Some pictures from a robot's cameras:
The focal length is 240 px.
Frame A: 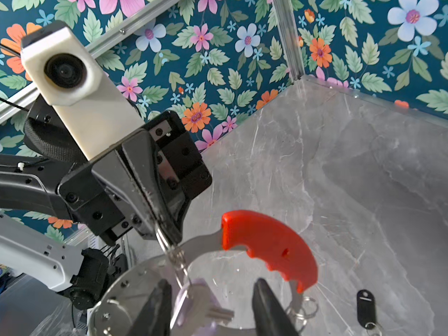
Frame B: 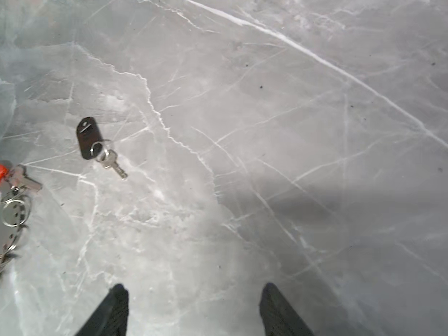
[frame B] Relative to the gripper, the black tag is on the left.
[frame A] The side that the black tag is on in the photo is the right.
